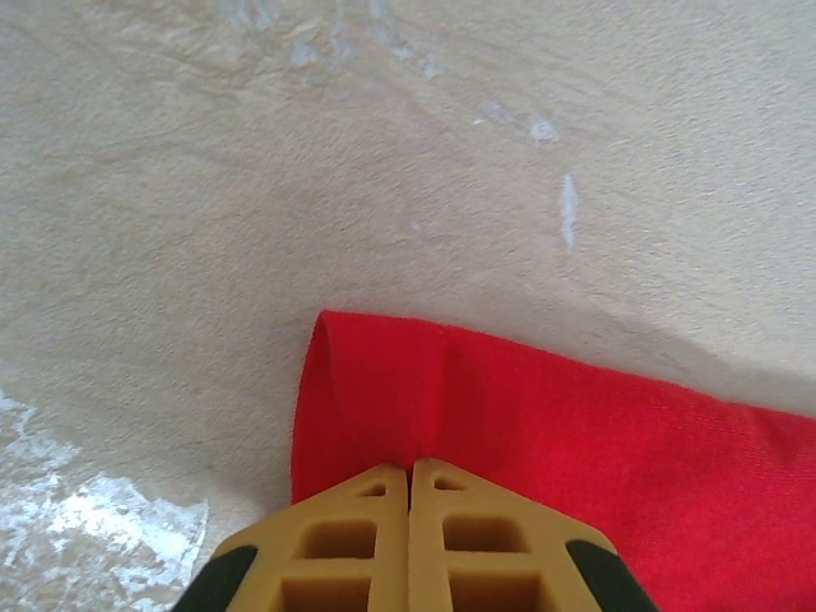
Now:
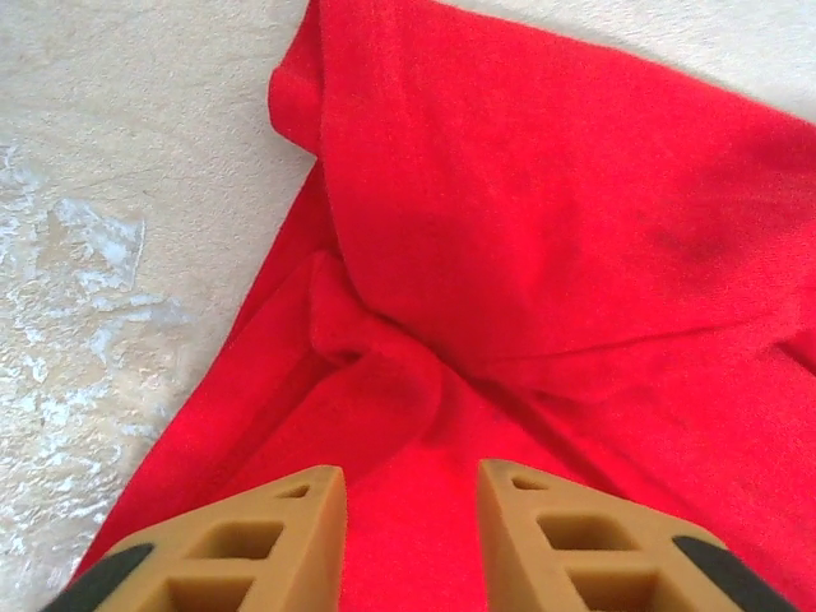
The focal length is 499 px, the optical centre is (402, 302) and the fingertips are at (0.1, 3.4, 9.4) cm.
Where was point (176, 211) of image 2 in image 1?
[251, 490]
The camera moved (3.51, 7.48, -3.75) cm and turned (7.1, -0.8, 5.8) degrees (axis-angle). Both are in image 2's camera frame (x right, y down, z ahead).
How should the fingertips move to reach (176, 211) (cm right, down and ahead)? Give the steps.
Match in image 1: (251, 490)
Lens distortion: small
Corrected for the turn = (251, 490) rotated by (-7.1, 0.8, -5.8) degrees = (274, 579)
Disparity in y = 579 - 211 = 368 px
Pixels from centre = 579 - 302 = 277 px
Depth = (focal length * move down - pixels from centre * move ahead) / disparity = (499 * 7.48 - 277 * (-3.75)) / 368 = (3732.52 - (-1038.75)) / 368 = 4771.27 / 368 = 13.0 cm
Right of the camera = (x - centre x) * depth / focal length = (176 - 402) * 13.0 / 499 = -5.9 cm
Down from the camera = (y - centre y) * depth / focal length = (211 - 302) * 13.0 / 499 = -2.4 cm
Offset = (right, down, depth) - fingertips = (-5.9, -2.4, 13.0) - (0.1, 3.4, 9.4) = (-6.0, -5.8, 3.6) cm
Would closing now pinch that exact spot? no
